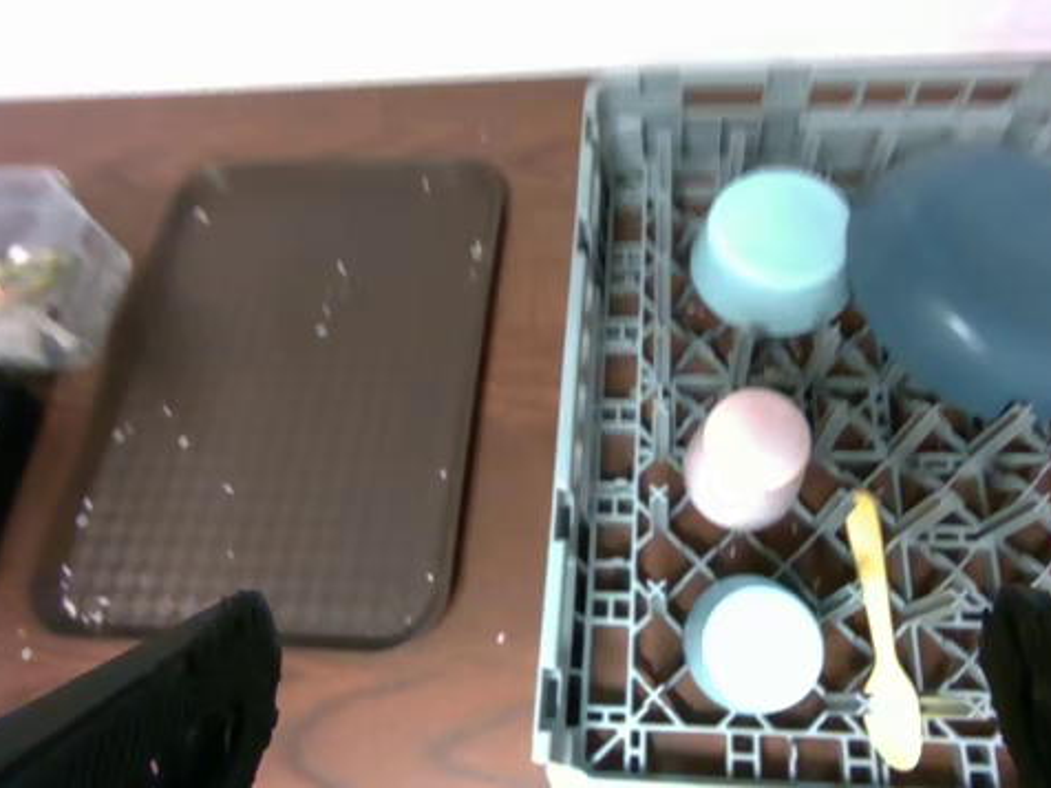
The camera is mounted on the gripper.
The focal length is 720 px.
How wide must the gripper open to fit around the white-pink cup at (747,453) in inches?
2.4 in.

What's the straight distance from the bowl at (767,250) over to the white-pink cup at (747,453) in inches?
6.0 in.

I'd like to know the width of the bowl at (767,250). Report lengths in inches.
3.9 in.

